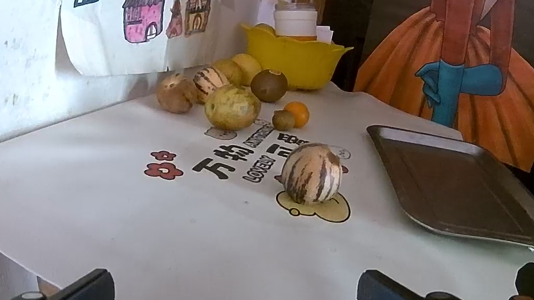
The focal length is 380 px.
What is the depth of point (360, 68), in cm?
98.3
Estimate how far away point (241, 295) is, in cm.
19.6
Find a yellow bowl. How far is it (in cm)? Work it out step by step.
Position in the image: (308, 64)
Edge pixels: (247, 48), (334, 71)
Size in pixels = √((334 − 247)² + (71 − 48)²) = 90 px
Real size ≈ 17.0 cm
Distance from the camera = focal length × real size / size in pixels = 380 × 17.0 / 90 = 71.8 cm
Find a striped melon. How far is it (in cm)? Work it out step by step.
Position in the image: (310, 175)
Edge pixels: (281, 173), (341, 173)
Size in pixels = 341 − 281 = 60 px
Real size ≈ 4.7 cm
Distance from the camera = focal length × real size / size in pixels = 380 × 4.7 / 60 = 29.8 cm
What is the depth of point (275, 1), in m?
0.74
